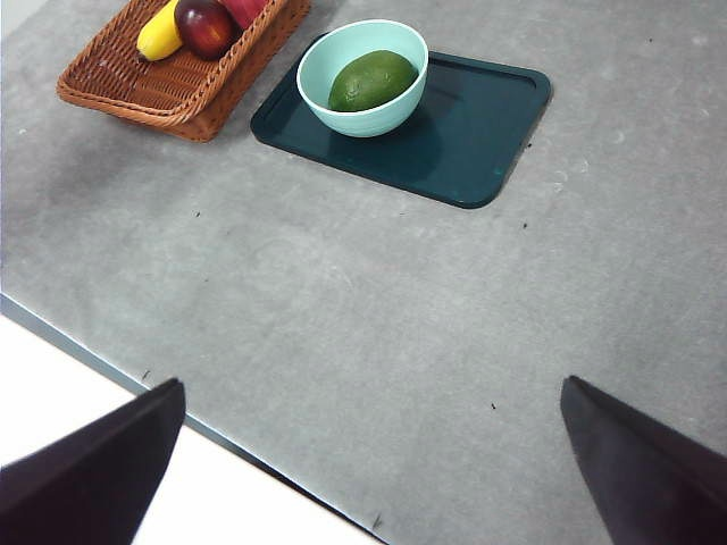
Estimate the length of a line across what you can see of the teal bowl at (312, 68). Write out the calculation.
Physical size ≈ 11.8 cm
Edges: (295, 78), (426, 78)
Size in pixels = 426 - 295 = 131 px
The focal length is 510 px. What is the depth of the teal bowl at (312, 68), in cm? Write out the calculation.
Distance from the camera = focal length × physical size / size in pixels = 510 × 11.8 / 131 = 45.9 cm
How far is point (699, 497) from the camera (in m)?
0.077
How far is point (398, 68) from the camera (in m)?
0.465
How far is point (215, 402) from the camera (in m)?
0.394
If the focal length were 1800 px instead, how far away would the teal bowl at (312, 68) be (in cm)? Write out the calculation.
Distance from the camera = focal length × physical size / size in pixels = 1800 × 11.8 / 131 = 162.1 cm
